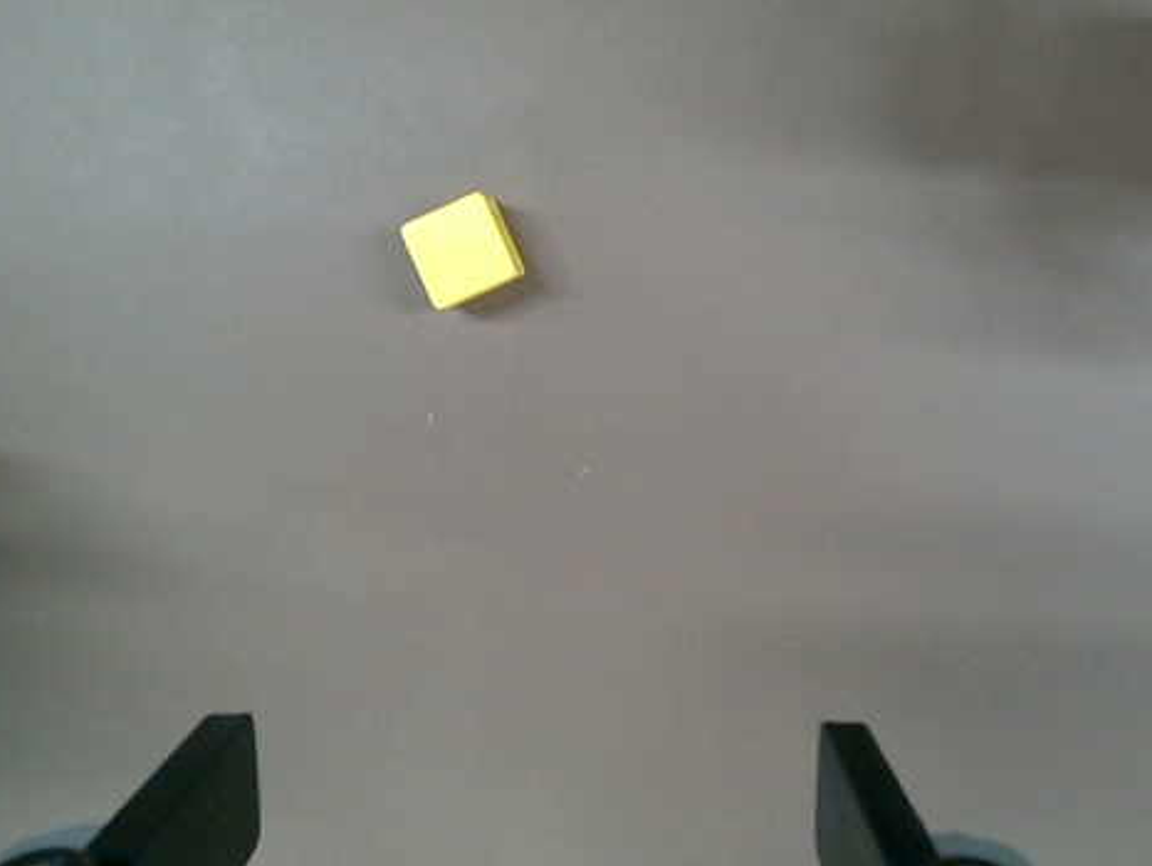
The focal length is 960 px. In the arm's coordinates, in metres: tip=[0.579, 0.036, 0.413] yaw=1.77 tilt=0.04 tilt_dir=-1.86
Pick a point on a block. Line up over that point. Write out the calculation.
Block: at (463, 246)
Going straight down, the gripper lands at: (607, 429)
Error right in the image ≈ -0.074 m
Error up in the image ≈ 0.107 m
Image right, in the arm's axes = (cos(yaw), sin(yaw)) = (cos(1.77), sin(1.77)) = (-0.198, 0.980)
Image up, in the arm's axes = (-sin(yaw), cos(yaw)) = (-0.980, -0.198)
Move = error right * image right + error up * image up = -0.074 * (-0.198, 0.980) + 0.107 * (-0.980, -0.198) = (-0.090, -0.094) m
Goal = tip + move = (0.579, 0.036) + (-0.090, -0.094) = (0.489, -0.058) m
Length of the move = sqrt((-0.090)^2 + (-0.094)^2) = 0.130 m
Lined up already (within 0.02 m)? 0.130 >= 0.02, so no
